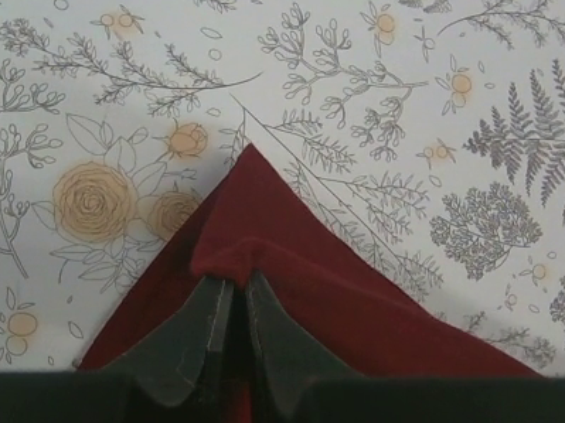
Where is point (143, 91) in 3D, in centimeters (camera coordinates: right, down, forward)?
(-6.9, -6.0, 27.3)

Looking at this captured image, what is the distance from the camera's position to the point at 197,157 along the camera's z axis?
0.280m

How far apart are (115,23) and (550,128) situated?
0.863 ft

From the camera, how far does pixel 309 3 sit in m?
0.305

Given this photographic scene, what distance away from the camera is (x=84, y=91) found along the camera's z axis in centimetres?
26.4

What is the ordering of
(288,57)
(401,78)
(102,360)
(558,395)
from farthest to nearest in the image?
(401,78) → (288,57) → (102,360) → (558,395)

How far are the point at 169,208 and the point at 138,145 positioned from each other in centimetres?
3.5

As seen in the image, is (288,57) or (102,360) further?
(288,57)

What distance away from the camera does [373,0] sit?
12.51 inches

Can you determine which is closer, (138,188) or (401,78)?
(138,188)

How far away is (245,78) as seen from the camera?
29.1cm

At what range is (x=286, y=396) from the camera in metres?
0.065

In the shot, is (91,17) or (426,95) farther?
(426,95)

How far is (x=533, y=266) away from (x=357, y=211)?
0.119 meters

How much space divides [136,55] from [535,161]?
0.242 metres

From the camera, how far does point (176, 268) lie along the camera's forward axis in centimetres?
27.0

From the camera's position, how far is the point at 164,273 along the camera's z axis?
0.878 feet

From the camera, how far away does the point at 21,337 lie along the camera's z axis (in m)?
0.248

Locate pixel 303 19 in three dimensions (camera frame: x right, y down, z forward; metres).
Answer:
(0.011, -0.105, 0.303)

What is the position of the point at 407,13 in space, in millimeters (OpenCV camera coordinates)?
(71, -114, 324)

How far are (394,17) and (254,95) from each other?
0.097 m

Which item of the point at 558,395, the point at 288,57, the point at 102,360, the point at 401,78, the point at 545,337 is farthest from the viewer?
the point at 545,337

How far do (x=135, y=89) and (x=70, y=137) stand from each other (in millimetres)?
40
